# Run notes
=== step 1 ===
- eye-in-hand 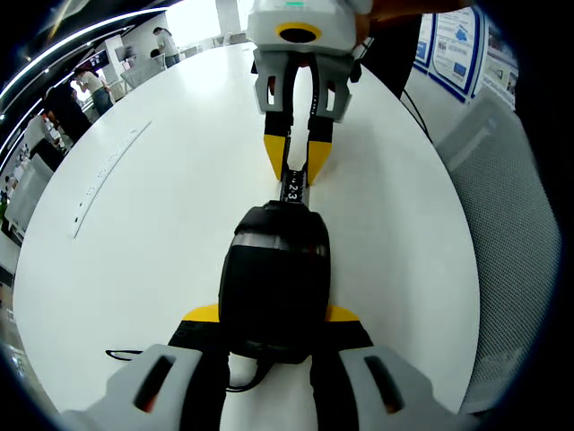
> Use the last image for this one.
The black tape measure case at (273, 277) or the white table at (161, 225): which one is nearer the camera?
Looks like the black tape measure case.
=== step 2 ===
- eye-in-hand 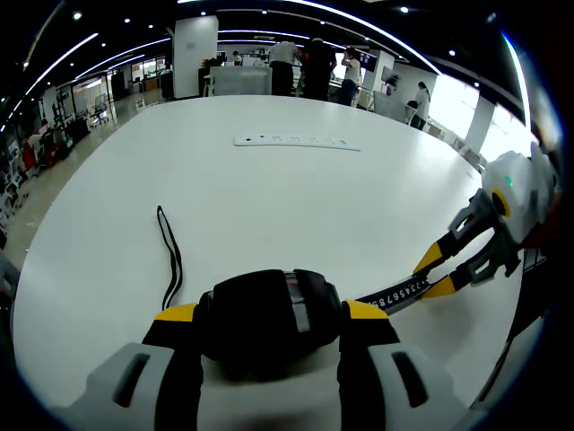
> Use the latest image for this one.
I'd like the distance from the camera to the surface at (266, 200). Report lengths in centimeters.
Roughly 23.8 centimetres.
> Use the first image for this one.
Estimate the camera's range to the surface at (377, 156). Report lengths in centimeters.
Somewhere near 21.6 centimetres.
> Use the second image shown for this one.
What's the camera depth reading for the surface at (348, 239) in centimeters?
20.9 centimetres from the camera.
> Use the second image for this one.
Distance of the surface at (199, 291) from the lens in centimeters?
About 14.8 centimetres from the camera.
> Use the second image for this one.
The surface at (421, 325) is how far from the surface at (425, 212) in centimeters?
My estimate is 21.7 centimetres.
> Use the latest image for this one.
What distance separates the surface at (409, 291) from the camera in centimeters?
Its depth is about 15.4 centimetres.
